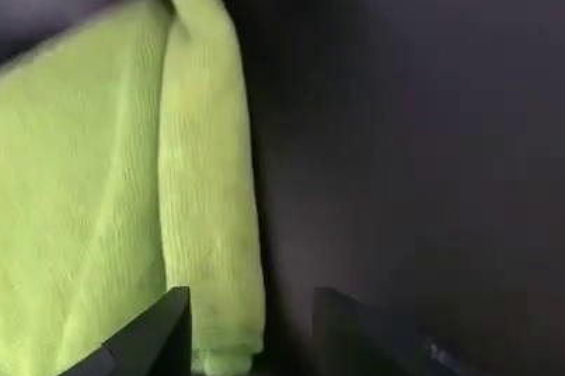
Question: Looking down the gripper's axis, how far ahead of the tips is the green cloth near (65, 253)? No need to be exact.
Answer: 7 cm.

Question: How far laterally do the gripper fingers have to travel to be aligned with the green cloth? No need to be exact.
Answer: Left: 7 cm.

